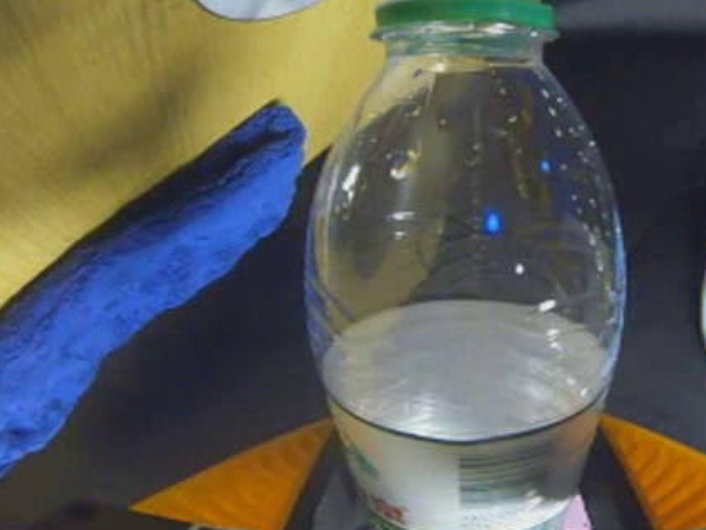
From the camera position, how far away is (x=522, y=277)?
0.286 feet

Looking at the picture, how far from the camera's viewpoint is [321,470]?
0.12 meters

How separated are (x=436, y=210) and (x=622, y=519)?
0.09 m

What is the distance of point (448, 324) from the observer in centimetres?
9.1

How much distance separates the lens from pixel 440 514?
0.353 ft

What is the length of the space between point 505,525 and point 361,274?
0.08 meters

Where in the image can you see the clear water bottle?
[465,262]

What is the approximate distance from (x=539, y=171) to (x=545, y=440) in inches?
2.47

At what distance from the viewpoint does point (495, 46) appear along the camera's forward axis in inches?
3.38

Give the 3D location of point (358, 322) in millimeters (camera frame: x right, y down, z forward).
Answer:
(1, 13, 99)

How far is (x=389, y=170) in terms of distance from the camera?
0.09m

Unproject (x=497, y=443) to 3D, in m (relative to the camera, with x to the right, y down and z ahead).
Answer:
(0.028, 0.042, 0.094)

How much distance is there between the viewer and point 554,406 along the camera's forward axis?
93 mm

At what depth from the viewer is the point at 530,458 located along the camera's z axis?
0.319 ft

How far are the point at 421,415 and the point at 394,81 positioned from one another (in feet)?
0.24

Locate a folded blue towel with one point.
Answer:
(109,287)
